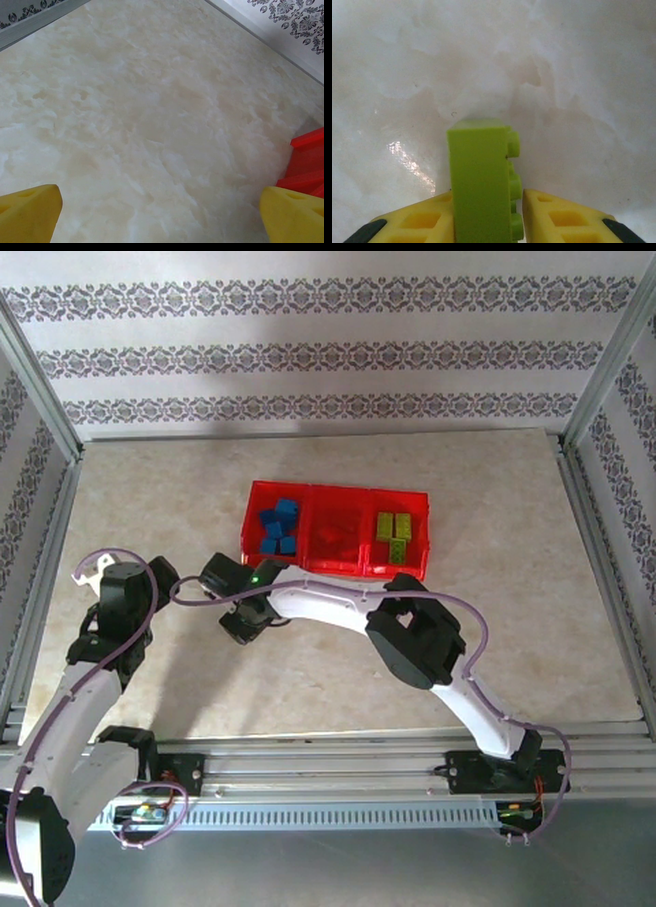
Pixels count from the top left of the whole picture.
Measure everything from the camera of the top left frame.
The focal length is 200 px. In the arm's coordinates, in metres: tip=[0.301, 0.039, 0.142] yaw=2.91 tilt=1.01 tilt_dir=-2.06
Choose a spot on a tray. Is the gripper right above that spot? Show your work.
Tray: pixel (309, 162)
Where the gripper would land: (112, 215)
Gap right in the picture ≈ 0.256 m
Gap up in the picture ≈ 0.070 m
Picture right, in the arm's axes = (cos(yaw), sin(yaw)) = (cos(2.91), sin(2.91)) = (-0.973, 0.230)
Picture up, in the arm's axes = (-sin(yaw), cos(yaw)) = (-0.230, -0.973)
Move = gap right × picture right + gap up × picture up = 0.256 × (-0.973, 0.230) + 0.070 × (-0.230, -0.973) = (-0.265, -0.009) m
Target = tip + move = (0.301, 0.039) + (-0.265, -0.009) = (0.036, 0.030) m
Length of the move = √((-0.265)² + (-0.009)²) = 0.265 m
Lined up (within 0.02 m)? 0.265 ≥ 0.02, so no
